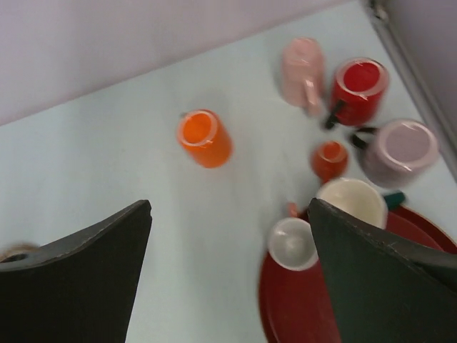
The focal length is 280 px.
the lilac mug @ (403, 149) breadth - 0.110 m.
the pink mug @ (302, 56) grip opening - 0.071 m.
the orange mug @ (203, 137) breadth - 0.077 m.
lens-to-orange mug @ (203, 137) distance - 0.485 m.
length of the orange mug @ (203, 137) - 0.116 m.
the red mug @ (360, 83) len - 0.110 m.
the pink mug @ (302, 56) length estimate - 0.122 m.
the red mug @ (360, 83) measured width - 0.076 m.
